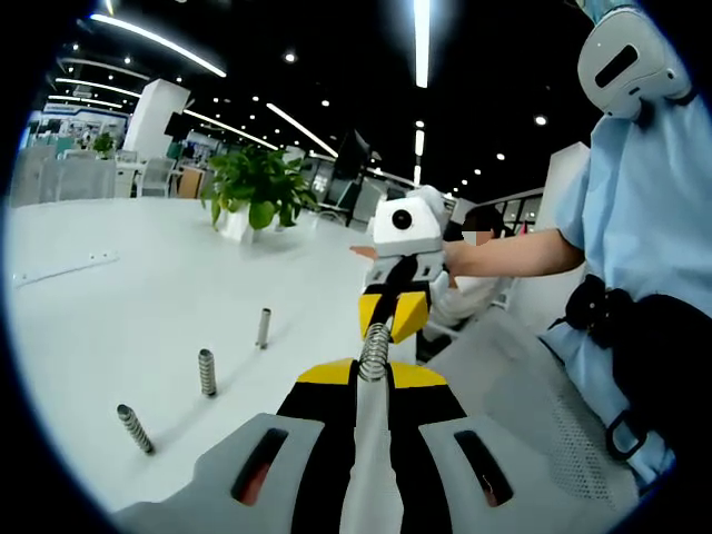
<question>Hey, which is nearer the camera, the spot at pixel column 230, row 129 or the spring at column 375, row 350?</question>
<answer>the spring at column 375, row 350</answer>
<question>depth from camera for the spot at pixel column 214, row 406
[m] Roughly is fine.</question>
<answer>0.16 m</answer>
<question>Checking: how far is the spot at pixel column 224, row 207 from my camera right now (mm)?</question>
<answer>601 mm</answer>
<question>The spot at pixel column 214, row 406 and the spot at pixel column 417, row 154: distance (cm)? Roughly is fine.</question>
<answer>578 cm</answer>
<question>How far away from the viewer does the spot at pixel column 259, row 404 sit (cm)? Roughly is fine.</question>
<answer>19 cm</answer>
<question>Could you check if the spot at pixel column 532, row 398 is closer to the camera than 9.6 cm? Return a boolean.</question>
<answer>false</answer>
